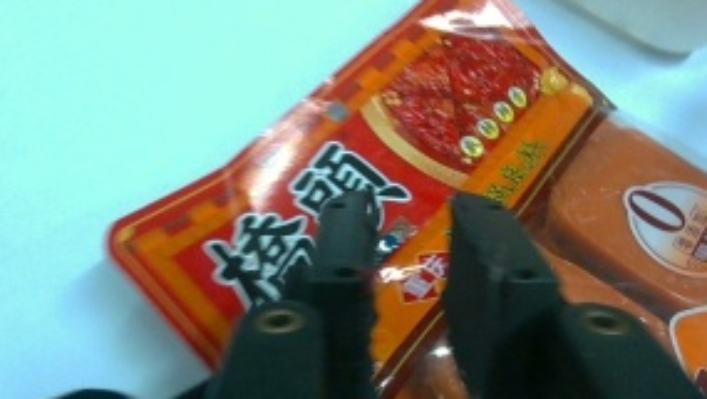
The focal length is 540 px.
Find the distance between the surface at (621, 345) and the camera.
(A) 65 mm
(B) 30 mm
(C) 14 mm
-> A
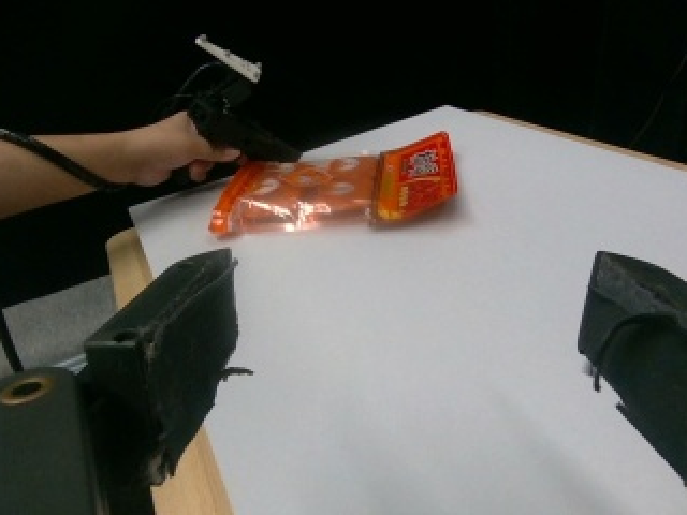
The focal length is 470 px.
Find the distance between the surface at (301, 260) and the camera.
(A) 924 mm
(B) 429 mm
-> B
